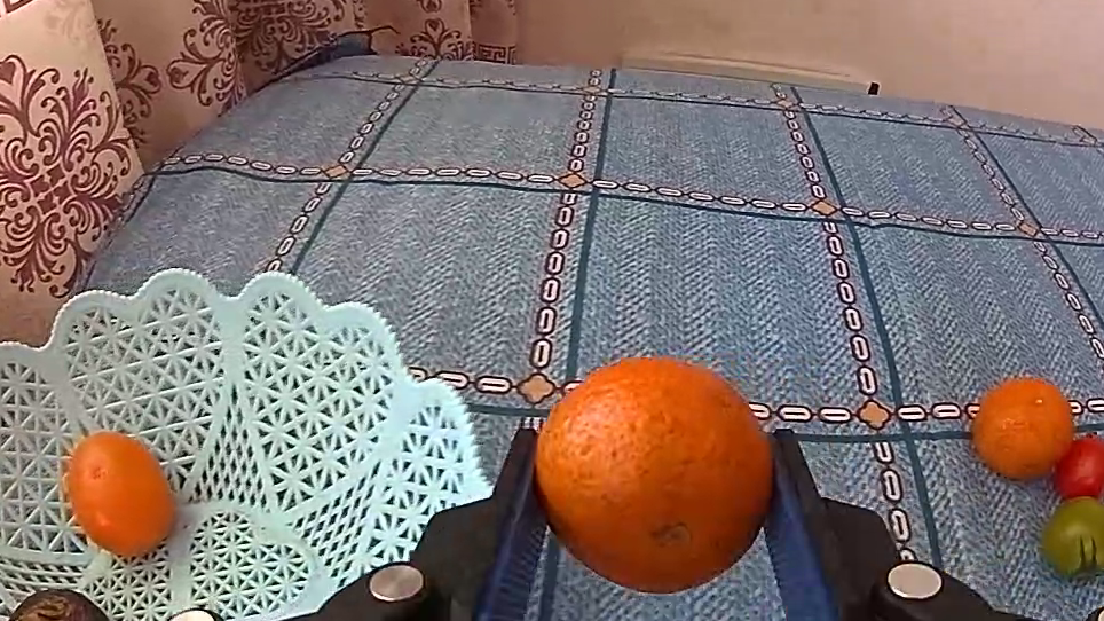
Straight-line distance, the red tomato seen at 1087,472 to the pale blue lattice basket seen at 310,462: 27 centimetres.
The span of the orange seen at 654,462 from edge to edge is 4 centimetres.
